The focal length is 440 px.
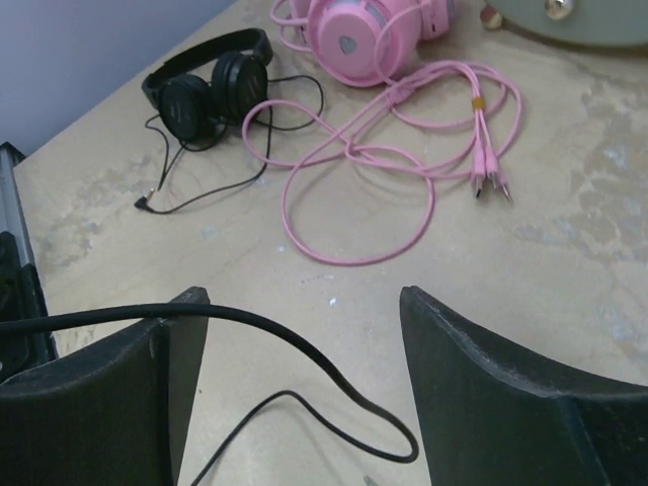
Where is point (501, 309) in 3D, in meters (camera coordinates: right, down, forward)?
(0.119, 0.044, 0.298)

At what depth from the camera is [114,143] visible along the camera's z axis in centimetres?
54.5

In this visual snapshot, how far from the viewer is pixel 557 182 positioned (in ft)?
1.091

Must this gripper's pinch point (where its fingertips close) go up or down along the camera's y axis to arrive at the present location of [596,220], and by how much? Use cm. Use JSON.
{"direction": "up", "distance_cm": 3.3}

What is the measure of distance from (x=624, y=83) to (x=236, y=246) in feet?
1.139

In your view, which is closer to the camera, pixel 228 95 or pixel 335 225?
pixel 335 225

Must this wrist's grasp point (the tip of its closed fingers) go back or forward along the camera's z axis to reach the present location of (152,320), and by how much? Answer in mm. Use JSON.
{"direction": "back", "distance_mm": 41}

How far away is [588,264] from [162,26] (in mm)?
636

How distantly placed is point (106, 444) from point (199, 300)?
65 millimetres

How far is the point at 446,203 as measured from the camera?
0.353 metres

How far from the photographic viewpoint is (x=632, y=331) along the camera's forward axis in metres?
0.268

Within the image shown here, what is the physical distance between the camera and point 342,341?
0.321m

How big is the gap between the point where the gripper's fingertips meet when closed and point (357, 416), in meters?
0.174

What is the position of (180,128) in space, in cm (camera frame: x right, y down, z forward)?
(-15.5, -12.4, 46.9)

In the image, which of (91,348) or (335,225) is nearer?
(91,348)

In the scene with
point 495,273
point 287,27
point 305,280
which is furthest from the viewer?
point 287,27

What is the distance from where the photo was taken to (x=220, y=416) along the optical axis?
0.319 m

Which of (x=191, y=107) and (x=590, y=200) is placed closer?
(x=590, y=200)

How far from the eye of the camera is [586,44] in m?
0.364

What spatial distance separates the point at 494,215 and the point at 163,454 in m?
0.296

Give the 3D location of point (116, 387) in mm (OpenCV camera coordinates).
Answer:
(-37, 26, 76)

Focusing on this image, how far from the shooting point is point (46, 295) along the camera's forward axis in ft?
1.461

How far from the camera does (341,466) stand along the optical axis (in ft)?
0.911

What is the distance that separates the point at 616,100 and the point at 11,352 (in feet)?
1.875

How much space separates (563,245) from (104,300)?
0.396 m

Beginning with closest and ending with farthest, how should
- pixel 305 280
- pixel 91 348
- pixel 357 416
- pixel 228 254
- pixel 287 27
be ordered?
pixel 91 348 < pixel 357 416 < pixel 305 280 < pixel 228 254 < pixel 287 27

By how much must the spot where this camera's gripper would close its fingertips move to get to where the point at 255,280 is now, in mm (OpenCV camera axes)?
(-51, 15, 222)
